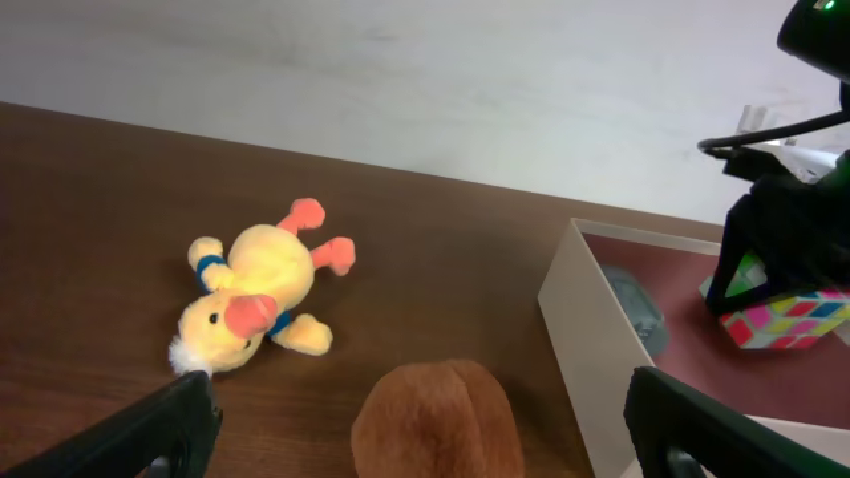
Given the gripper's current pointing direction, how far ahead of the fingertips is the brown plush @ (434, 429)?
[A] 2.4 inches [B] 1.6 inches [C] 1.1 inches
[A] 2.4 inches
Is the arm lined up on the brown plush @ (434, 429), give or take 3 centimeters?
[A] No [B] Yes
[A] No
